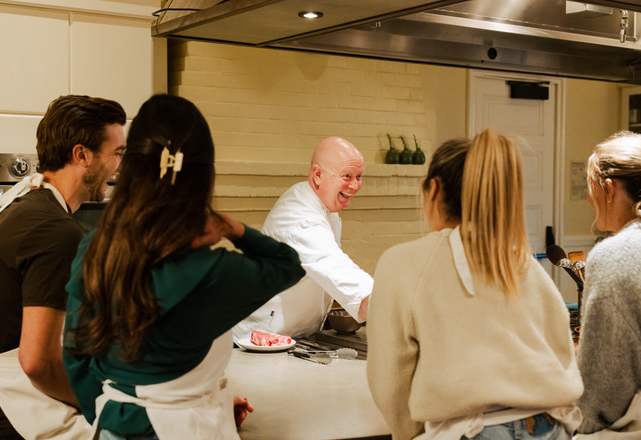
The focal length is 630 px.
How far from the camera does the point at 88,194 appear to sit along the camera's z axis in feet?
5.65

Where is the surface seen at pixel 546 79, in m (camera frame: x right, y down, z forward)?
(1.89, -1.17, 5.29)

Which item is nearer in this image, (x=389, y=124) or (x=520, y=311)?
(x=520, y=311)

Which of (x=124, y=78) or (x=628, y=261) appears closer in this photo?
(x=628, y=261)

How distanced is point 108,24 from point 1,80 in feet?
1.94

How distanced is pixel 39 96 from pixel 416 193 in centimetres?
259

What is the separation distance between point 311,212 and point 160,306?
1664 mm

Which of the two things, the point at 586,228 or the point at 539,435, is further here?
the point at 586,228

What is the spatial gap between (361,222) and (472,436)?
330 centimetres

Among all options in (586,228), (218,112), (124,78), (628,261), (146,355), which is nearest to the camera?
(146,355)

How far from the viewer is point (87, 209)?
128 inches

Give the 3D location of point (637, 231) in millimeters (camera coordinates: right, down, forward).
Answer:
(788, 28, 1579)

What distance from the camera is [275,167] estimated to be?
4.09 metres

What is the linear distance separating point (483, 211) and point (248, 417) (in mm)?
797

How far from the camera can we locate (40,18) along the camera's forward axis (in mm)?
3051

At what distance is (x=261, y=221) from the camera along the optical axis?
4.11 metres

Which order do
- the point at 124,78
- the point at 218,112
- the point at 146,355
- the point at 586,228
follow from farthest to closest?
the point at 586,228 > the point at 218,112 > the point at 124,78 > the point at 146,355

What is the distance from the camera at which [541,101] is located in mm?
5285

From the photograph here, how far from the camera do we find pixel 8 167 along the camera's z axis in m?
3.03

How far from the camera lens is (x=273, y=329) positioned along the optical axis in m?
2.50

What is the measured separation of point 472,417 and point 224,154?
3.05 m

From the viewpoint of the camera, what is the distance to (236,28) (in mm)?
1928

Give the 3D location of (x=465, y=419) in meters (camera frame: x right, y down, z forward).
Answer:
(0.27, 0.37, 1.20)
